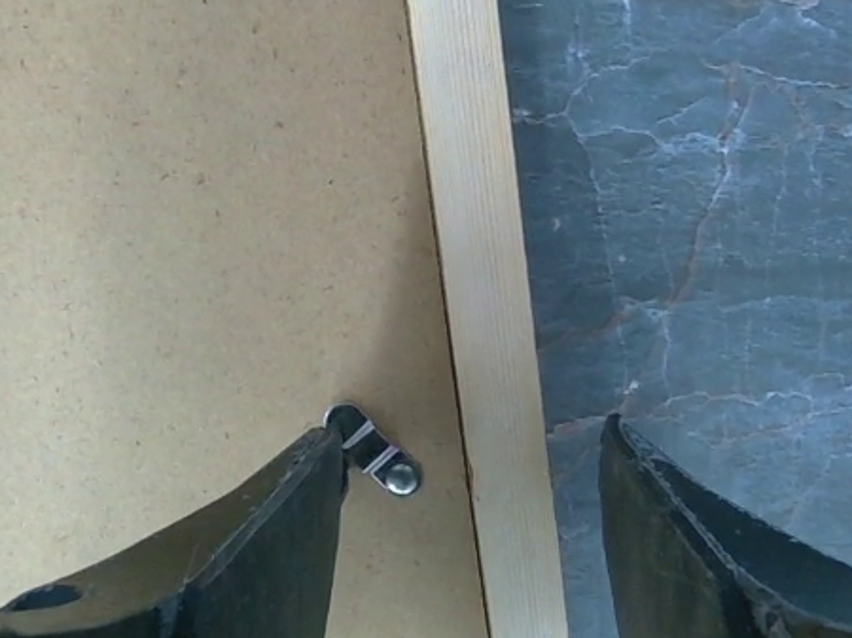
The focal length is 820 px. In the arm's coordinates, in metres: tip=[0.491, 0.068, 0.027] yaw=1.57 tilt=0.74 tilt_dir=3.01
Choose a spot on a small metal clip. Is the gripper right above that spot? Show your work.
Small metal clip: pixel (373, 451)
Spot straight below the gripper: (466, 432)
Gap right in the picture ≈ -0.018 m
Gap up in the picture ≈ -0.006 m
Picture right, in the arm's axes = (cos(yaw), sin(yaw)) = (cos(1.57), sin(1.57)) = (0.001, 1.000)
Picture up, in the arm's axes = (-sin(yaw), cos(yaw)) = (-1.000, 0.001)
Move = gap right · picture right + gap up · picture up = -0.018 · (0.001, 1.000) + (-0.006) · (-1.000, 0.001) = (0.006, -0.018) m
Target = tip + move = (0.491, 0.068) + (0.006, -0.018) = (0.497, 0.050) m
Length of the move = √(0.006² + (-0.018)²) = 0.019 m
Lined up (within 0.02 m)? 0.019 < 0.02, so yes
